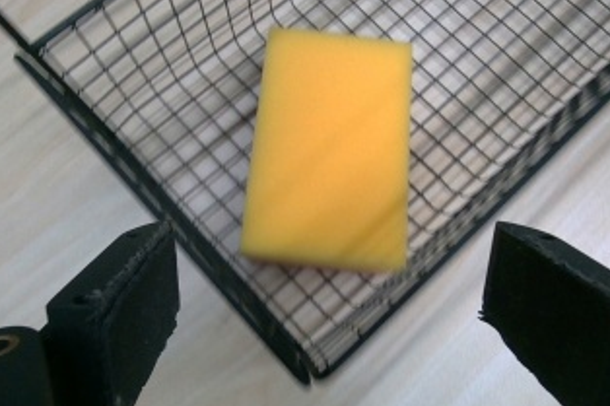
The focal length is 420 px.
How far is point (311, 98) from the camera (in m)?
0.186
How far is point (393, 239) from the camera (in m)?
0.174
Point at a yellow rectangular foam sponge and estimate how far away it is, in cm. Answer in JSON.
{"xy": [325, 206], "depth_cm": 17.5}
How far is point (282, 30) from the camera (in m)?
0.195
